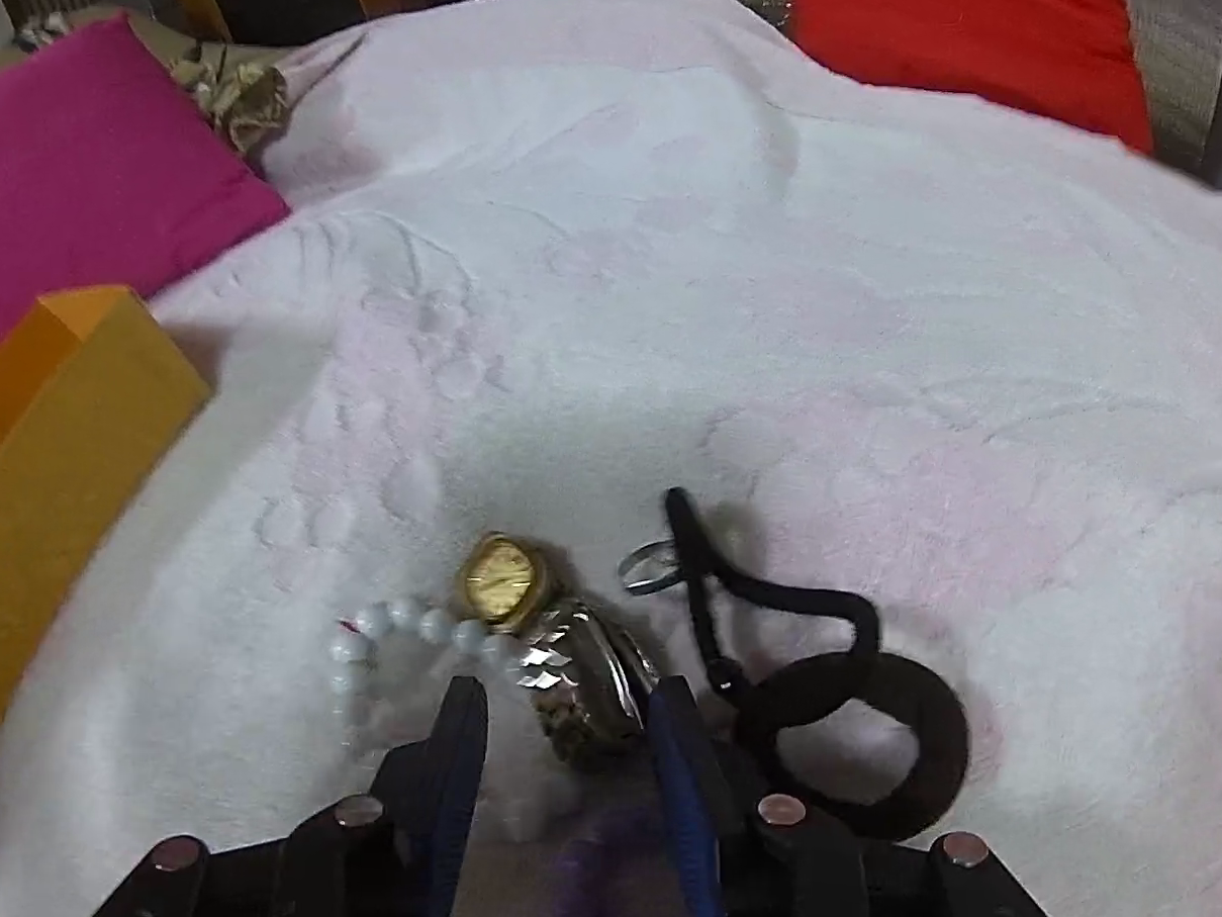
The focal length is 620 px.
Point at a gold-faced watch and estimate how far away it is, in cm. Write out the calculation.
Location: (503, 583)
Endpoints: (477, 615), (533, 548)
Apparent size = sqrt((533 - 477)^2 + (615 - 548)^2) = 87 px
Real size: about 2.1 cm
Depth = focal length * real size / apparent size = 620 * 2.1 / 87 = 15.0 cm
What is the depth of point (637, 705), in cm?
12.1
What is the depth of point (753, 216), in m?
0.221
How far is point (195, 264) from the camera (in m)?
0.355
